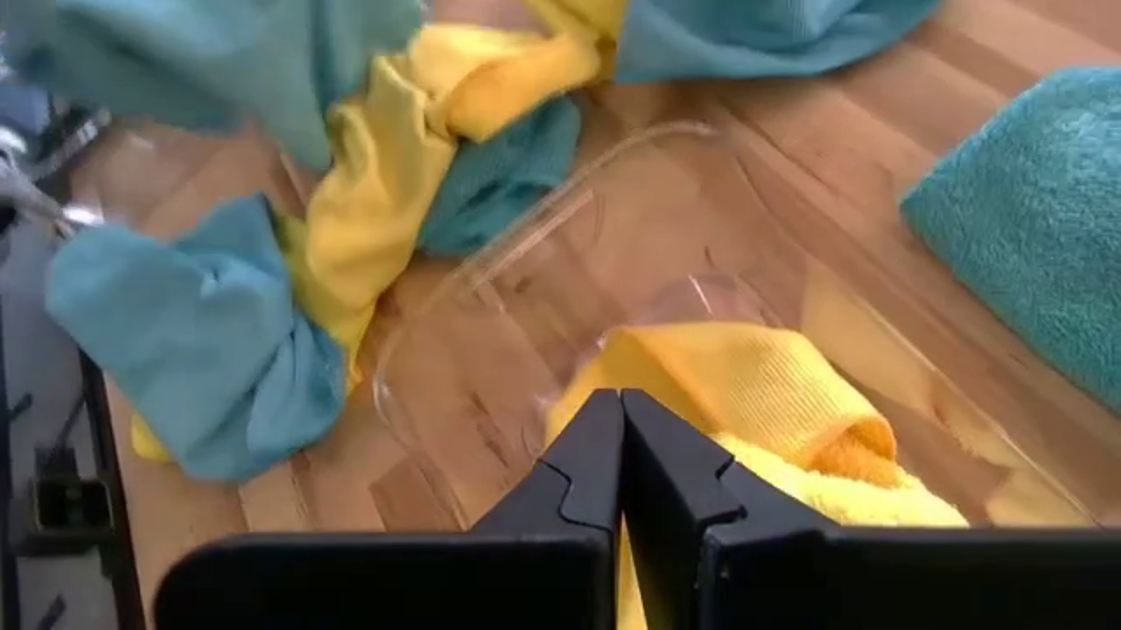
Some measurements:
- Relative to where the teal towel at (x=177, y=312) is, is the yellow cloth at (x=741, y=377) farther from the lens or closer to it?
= closer
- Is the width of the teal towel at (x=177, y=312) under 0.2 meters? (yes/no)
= yes
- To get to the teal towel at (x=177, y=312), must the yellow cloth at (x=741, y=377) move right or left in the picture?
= left
